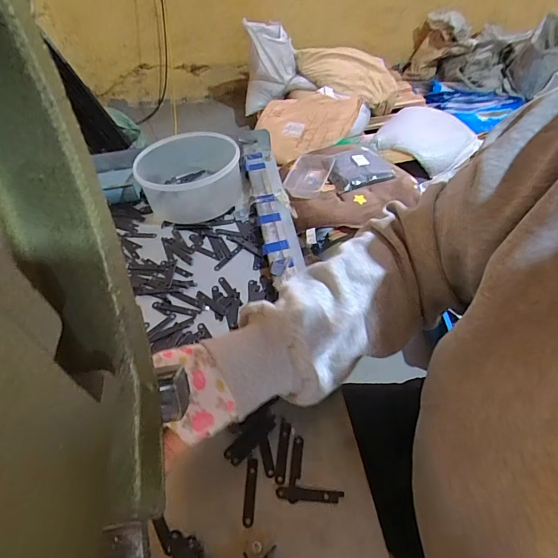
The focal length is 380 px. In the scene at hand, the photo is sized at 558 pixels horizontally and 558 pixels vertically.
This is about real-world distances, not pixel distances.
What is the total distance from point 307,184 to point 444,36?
197.8 cm

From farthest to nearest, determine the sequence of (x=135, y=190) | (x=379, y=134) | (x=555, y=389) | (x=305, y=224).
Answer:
(x=379, y=134) → (x=305, y=224) → (x=135, y=190) → (x=555, y=389)

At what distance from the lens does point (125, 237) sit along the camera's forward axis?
55.0 centimetres

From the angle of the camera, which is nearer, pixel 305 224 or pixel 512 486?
pixel 512 486

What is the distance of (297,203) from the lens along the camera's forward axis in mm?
1046

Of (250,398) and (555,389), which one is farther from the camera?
(250,398)

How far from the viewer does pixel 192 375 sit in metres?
0.27

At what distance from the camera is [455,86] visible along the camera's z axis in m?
2.35

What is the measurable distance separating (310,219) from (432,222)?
685 mm

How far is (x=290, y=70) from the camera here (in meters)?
2.18

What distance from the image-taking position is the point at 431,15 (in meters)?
2.34

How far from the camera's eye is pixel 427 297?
356mm

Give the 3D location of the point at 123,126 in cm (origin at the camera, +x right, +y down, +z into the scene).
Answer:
(-71.9, -70.6, 177.9)

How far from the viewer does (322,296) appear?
323 mm

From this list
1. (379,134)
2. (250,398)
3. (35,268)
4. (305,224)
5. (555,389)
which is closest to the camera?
(35,268)

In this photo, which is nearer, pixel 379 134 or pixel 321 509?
pixel 321 509

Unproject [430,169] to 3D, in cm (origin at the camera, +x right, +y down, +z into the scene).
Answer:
(72.9, -52.6, 185.5)

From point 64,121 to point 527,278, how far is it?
0.798 feet

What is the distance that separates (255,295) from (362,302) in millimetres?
160

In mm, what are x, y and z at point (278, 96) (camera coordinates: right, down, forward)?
(-1, -1072, 2256)

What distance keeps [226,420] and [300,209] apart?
2.708 feet

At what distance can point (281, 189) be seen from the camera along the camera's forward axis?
1.935 feet

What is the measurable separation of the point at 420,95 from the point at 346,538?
8.551ft
